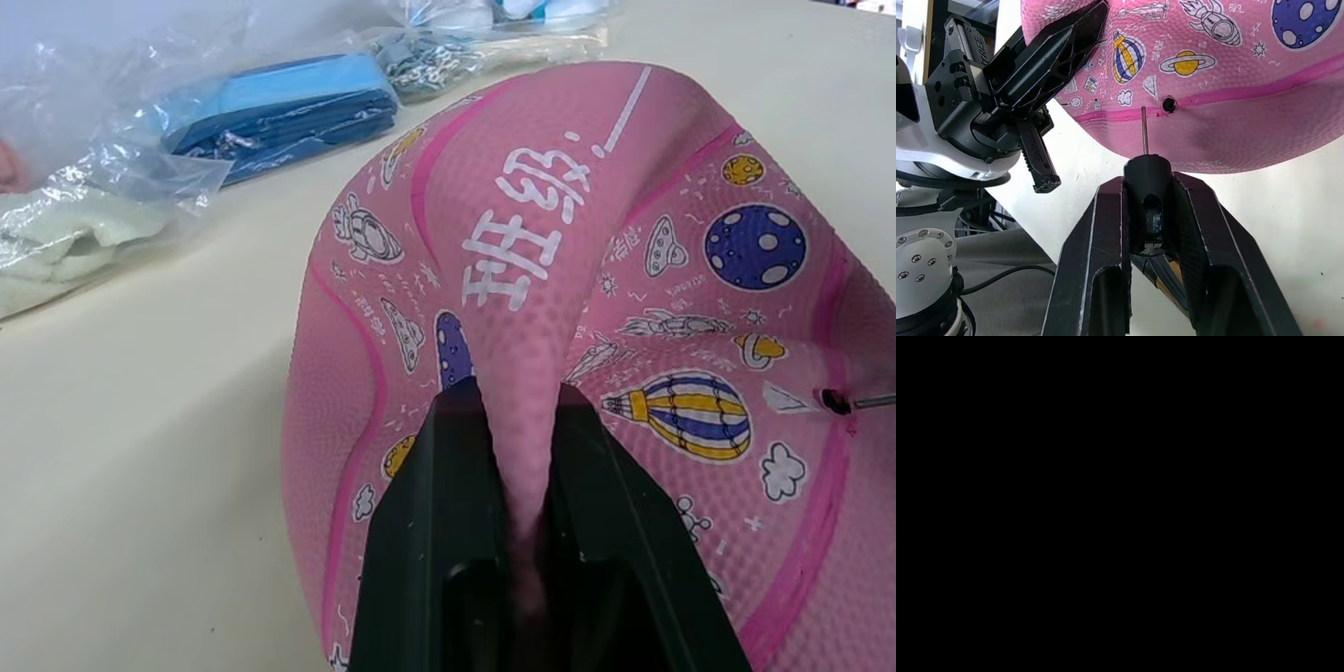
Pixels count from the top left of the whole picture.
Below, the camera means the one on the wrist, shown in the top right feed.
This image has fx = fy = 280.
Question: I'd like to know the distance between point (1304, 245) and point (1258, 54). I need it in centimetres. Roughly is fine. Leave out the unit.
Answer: 13

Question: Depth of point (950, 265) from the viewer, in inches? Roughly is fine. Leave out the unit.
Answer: 9

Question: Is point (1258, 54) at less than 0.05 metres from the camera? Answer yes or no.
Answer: No

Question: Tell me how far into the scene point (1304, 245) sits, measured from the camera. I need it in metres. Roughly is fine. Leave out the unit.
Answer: 0.17

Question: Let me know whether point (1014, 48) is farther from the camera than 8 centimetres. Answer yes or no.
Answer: Yes

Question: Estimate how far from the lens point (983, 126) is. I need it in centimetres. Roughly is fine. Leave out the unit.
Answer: 14

